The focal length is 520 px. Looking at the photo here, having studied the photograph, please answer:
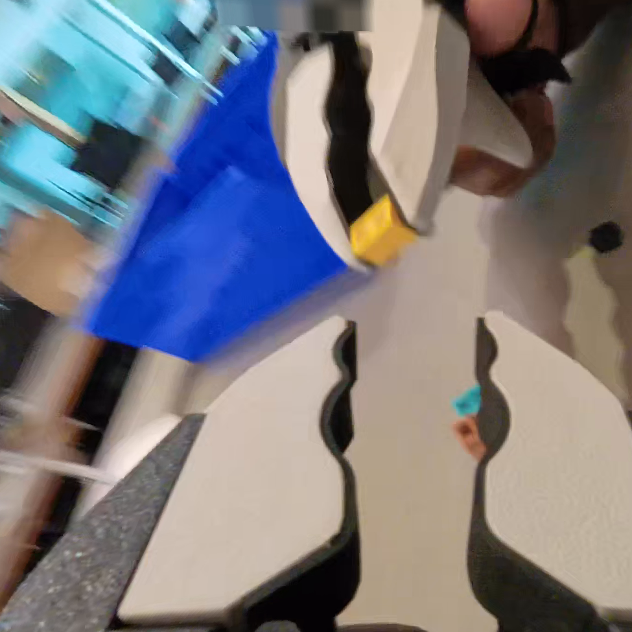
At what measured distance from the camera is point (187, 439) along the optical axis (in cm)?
9.2

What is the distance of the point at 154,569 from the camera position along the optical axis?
0.070 metres

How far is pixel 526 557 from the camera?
6.1 cm

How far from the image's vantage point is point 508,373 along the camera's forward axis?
0.097 metres

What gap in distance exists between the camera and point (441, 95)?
0.132 m

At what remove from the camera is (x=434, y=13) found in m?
0.136
